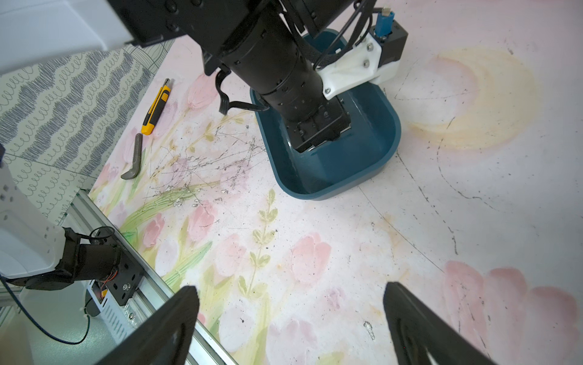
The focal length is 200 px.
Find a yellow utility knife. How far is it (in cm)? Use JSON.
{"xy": [158, 104], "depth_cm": 54.2}
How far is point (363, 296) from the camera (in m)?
0.25
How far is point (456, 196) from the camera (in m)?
0.25
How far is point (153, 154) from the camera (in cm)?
51.0
